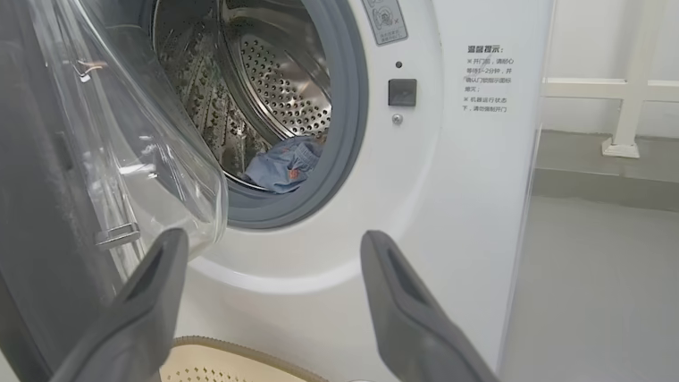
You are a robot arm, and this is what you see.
Input: What's nearer the camera in this picture, the spot at (x=626, y=89) or the spot at (x=560, y=346)? Tell me briefly.
Output: The spot at (x=560, y=346) is closer.
Input: Is the separation between the spot at (x=308, y=158) and the camera under 1.1 m?
Output: yes
Input: Can you see whether the spot at (x=588, y=141) or the spot at (x=272, y=379) is farther from the camera? Tell me briefly.
Output: It would be the spot at (x=588, y=141).
Input: What distance is the spot at (x=590, y=114) from the camera at (m)? Tell me briefly.
Output: Estimated at 1.268 m.
Input: Estimate the distance from the camera to the spot at (x=458, y=38). (in m) Tell me briefly.
Output: Approximately 0.324 m.
Input: Give the 3D distance separating the spot at (x=272, y=379) and the spot at (x=458, y=38). (in m) Tell me briefly.
Output: It's about 0.443 m.
